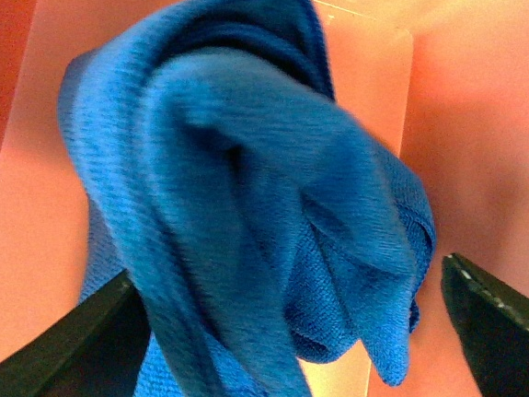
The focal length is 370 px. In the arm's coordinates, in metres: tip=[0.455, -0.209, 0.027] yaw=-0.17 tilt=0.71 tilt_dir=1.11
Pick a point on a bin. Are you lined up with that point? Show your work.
Bin: pixel (486, 139)
Going straight down, the gripper lands at: (228, 248)
Gap right in the picture ≈ 0.105 m
Gap up in the picture ≈ 0.054 m
Picture right, in the arm's axes = (cos(yaw), sin(yaw)) = (cos(-0.17), sin(-0.17)) = (0.986, -0.169)
Picture up, in the arm's axes = (-sin(yaw), cos(yaw)) = (0.169, 0.986)
Move = gap right · picture right + gap up · picture up = 0.105 · (0.986, -0.169) + 0.054 · (0.169, 0.986) = (0.113, 0.035) m
Target = tip + move = (0.455, -0.209) + (0.113, 0.035) = (0.568, -0.174) m
Length of the move = √(0.113² + 0.035²) = 0.118 m
Lined up (within 0.02 m)? 0.118 ≥ 0.02, so no
